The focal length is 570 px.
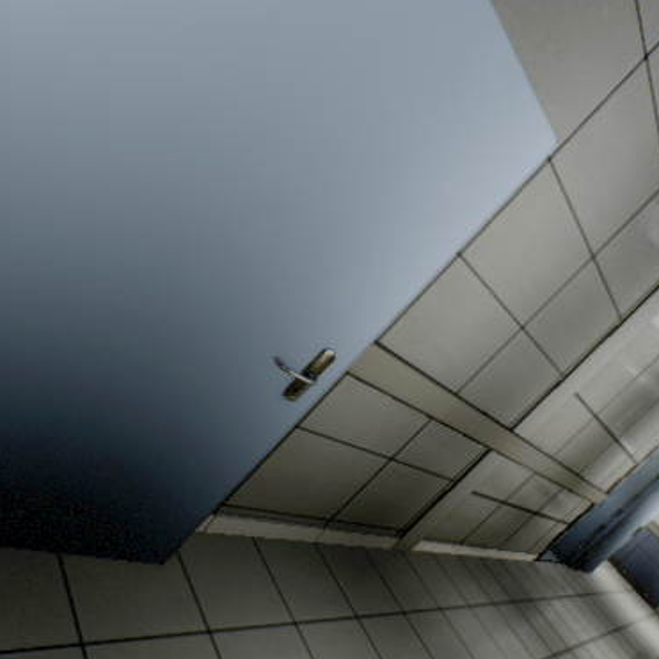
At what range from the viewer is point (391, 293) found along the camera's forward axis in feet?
6.04

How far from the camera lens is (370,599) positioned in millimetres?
3019

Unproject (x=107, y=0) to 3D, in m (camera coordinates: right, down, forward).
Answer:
(-0.39, -0.59, 1.11)

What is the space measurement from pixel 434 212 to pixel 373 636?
2163 mm

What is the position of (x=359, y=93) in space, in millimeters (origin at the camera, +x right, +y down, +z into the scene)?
(80, -564, 1412)

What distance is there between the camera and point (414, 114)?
1.51m

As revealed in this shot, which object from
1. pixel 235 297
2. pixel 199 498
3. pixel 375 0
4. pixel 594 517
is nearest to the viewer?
pixel 375 0

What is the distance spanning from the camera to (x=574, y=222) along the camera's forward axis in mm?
2489

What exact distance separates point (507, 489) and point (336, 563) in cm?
180

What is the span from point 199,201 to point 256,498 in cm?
160

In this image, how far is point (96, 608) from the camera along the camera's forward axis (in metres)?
1.83

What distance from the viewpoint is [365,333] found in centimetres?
189

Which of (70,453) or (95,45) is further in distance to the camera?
(70,453)

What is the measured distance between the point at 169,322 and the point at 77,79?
1.98 ft

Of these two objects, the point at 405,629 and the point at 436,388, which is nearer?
the point at 436,388

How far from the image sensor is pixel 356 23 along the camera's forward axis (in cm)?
132

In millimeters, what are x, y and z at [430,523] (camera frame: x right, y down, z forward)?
(712, 1352, 3809)

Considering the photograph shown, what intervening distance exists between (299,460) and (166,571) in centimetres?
71

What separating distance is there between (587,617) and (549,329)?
468 centimetres

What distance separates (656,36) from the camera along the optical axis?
202cm

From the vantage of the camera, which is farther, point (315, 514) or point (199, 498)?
point (315, 514)

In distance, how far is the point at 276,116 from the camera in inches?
53.5

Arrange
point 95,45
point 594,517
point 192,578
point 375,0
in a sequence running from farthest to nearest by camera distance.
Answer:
point 594,517
point 192,578
point 375,0
point 95,45
